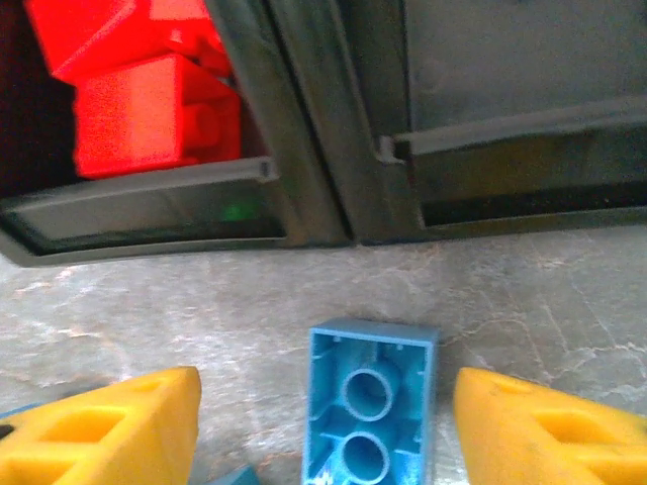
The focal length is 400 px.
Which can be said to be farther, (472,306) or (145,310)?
(145,310)

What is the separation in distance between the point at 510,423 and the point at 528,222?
0.04m

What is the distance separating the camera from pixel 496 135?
7.0 cm

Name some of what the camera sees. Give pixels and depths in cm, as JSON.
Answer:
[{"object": "upturned blue brick", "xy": [369, 414], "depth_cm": 10.0}, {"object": "table", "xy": [566, 303], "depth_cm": 10.5}]

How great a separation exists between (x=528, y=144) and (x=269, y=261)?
0.09 m

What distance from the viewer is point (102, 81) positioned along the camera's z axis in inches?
4.71

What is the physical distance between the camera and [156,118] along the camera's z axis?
0.11 meters

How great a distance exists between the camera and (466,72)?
113 millimetres

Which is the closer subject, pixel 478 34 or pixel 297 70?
pixel 297 70

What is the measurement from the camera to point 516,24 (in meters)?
0.11

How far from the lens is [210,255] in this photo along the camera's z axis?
14.4 cm

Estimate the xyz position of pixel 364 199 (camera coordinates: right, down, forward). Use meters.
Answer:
(0.008, -0.008, 0.081)

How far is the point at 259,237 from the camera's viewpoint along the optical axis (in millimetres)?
99

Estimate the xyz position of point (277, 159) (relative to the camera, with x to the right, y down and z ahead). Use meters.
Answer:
(-0.010, -0.015, 0.076)

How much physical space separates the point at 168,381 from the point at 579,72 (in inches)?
4.93

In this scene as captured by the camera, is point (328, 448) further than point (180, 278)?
No

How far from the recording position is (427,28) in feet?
0.38

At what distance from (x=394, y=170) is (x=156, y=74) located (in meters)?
0.08
